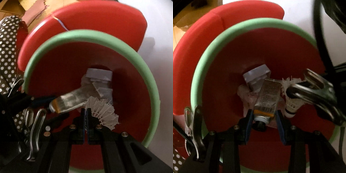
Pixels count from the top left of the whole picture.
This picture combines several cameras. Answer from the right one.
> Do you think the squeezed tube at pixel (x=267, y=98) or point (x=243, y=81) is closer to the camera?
The squeezed tube at pixel (x=267, y=98), it seems.
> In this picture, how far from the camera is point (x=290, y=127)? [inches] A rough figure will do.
It's 3 in away.
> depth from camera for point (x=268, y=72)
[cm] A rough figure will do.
23 cm, roughly.
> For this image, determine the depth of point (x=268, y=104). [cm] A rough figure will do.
13 cm, roughly.
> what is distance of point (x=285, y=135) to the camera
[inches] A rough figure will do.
It's about 3 in away.
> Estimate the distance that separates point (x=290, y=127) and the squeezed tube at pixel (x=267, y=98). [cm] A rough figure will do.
They're about 7 cm apart.
